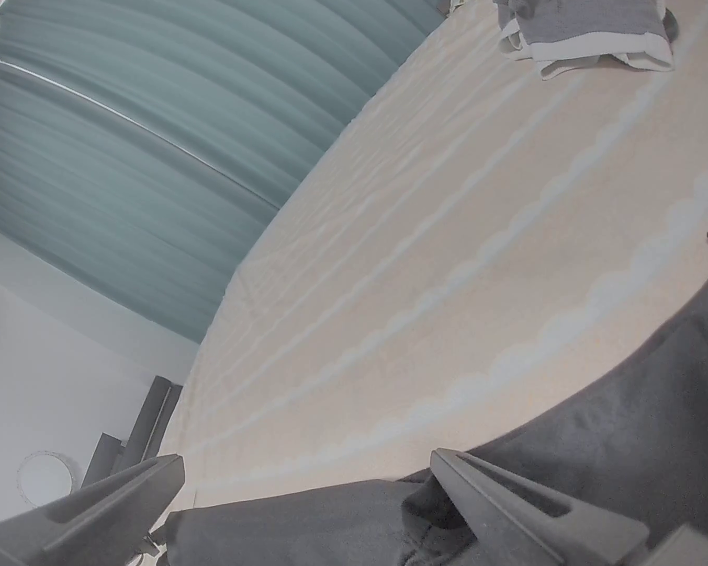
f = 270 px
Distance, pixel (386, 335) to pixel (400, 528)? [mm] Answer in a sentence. The 3D distance between pixel (386, 335) and pixel (400, 528) comes to 133 mm.
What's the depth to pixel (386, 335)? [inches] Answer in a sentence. In this image, the depth of pixel (386, 335) is roughly 8.3 in.
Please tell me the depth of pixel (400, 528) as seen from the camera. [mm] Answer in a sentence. Pixel (400, 528) appears at a camera distance of 105 mm.
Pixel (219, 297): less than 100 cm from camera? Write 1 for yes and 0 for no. 0
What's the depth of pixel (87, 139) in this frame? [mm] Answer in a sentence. Looking through the camera, pixel (87, 139) is about 1047 mm away.
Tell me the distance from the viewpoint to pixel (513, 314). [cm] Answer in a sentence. The range from the camera to pixel (513, 314) is 14.2 cm.
